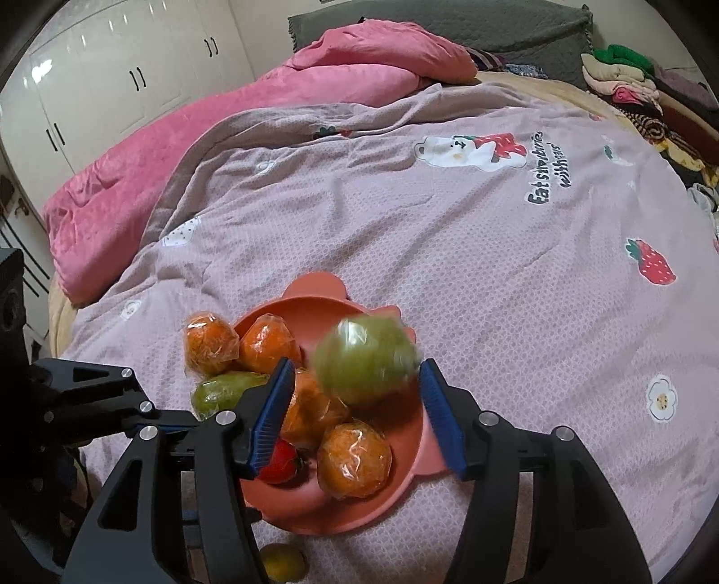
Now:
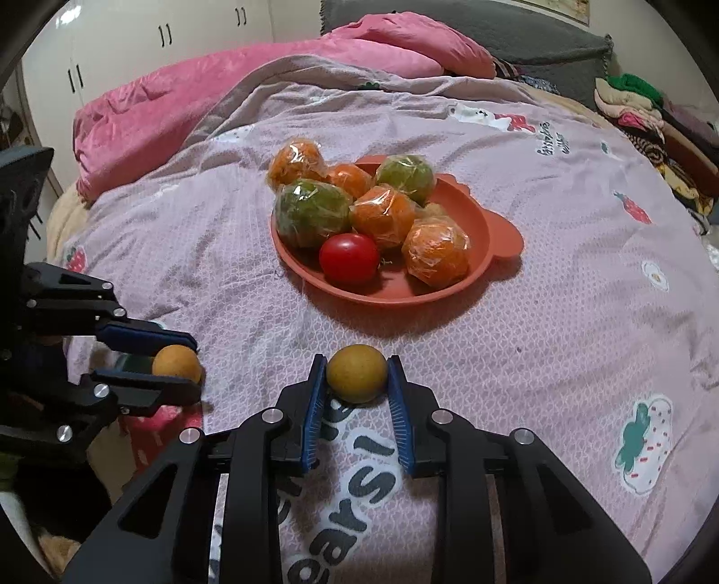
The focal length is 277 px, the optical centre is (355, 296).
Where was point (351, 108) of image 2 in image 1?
[303, 170]
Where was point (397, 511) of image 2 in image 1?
out of view
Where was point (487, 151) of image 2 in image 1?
[458, 227]
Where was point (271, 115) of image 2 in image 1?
[219, 195]
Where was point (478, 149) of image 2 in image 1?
[446, 227]
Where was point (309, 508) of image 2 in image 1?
out of view
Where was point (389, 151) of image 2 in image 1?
[327, 263]
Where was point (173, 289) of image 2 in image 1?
hidden
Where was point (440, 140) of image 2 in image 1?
[396, 223]
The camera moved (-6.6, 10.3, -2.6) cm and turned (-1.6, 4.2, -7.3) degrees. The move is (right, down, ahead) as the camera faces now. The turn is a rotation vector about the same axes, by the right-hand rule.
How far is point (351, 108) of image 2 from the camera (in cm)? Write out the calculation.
Same point in image 1: (303, 170)
Lens distortion: too large to triangulate
Depth ≈ 35.3 cm
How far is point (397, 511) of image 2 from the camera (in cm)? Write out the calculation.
Same point in image 1: out of view, so can't triangulate
Depth ≈ 8.4 cm
